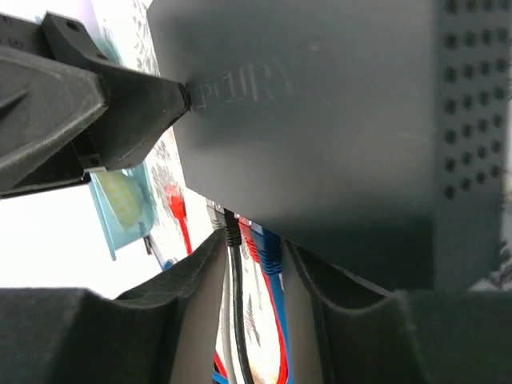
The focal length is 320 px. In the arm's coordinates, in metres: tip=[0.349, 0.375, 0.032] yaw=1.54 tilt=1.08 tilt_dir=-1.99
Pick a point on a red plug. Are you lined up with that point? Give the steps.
Red plug: pixel (250, 240)
Spot straight below the gripper: (255, 235)
Error right in the image ≈ -0.005 m
Error up in the image ≈ -0.007 m
Image right, in the arm's axes = (cos(yaw), sin(yaw)) = (cos(1.54), sin(1.54)) = (0.031, 1.000)
Image up, in the arm's axes = (-sin(yaw), cos(yaw)) = (-1.000, 0.031)
Move = error right × image right + error up × image up = -0.005 × (0.031, 1.000) + (-0.007) × (-1.000, 0.031) = (0.007, -0.005) m
Target = tip + move = (0.349, 0.375) + (0.007, -0.005) = (0.356, 0.370) m
Length of the move = √(0.007² + (-0.005)²) = 0.009 m
Lined up (within 0.02 m)? 0.009 < 0.02, so yes
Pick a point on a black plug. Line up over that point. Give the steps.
Black plug: pixel (233, 232)
Spot straight below the gripper: (255, 235)
Error right in the image ≈ -0.018 m
Error up in the image ≈ -0.009 m
Image right, in the arm's axes = (cos(yaw), sin(yaw)) = (cos(1.54), sin(1.54)) = (0.031, 1.000)
Image up, in the arm's axes = (-sin(yaw), cos(yaw)) = (-1.000, 0.031)
Move = error right × image right + error up × image up = -0.018 × (0.031, 1.000) + (-0.009) × (-1.000, 0.031) = (0.008, -0.018) m
Target = tip + move = (0.349, 0.375) + (0.008, -0.018) = (0.357, 0.357) m
Length of the move = √(0.008² + (-0.018)²) = 0.01970 m
Lined up to begin with (within 0.02 m)? 0.01970 < 0.02, so yes
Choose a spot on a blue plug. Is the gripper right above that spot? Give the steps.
Blue plug: pixel (268, 254)
Spot straight below the gripper: (255, 235)
Error right in the image ≈ 0.010 m
Error up in the image ≈ -0.005 m
Image right, in the arm's axes = (cos(yaw), sin(yaw)) = (cos(1.54), sin(1.54)) = (0.031, 1.000)
Image up, in the arm's axes = (-sin(yaw), cos(yaw)) = (-1.000, 0.031)
Move = error right × image right + error up × image up = 0.010 × (0.031, 1.000) + (-0.005) × (-1.000, 0.031) = (0.005, 0.010) m
Target = tip + move = (0.349, 0.375) + (0.005, 0.010) = (0.354, 0.385) m
Length of the move = √(0.005² + 0.010²) = 0.011 m
Lined up (within 0.02 m)? 0.011 < 0.02, so yes
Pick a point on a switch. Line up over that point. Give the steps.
Switch: pixel (320, 120)
Spot straight below the gripper: (255, 235)
Error right in the image ≈ 0.049 m
Error up in the image ≈ 0.070 m
Image right, in the arm's axes = (cos(yaw), sin(yaw)) = (cos(1.54), sin(1.54)) = (0.031, 1.000)
Image up, in the arm's axes = (-sin(yaw), cos(yaw)) = (-1.000, 0.031)
Move = error right × image right + error up × image up = 0.049 × (0.031, 1.000) + 0.070 × (-1.000, 0.031) = (-0.068, 0.051) m
Target = tip + move = (0.349, 0.375) + (-0.068, 0.051) = (0.281, 0.426) m
Length of the move = √((-0.068)² + 0.051²) = 0.085 m
Lined up to begin with (within 0.02 m)? 0.085 ≥ 0.02, so no
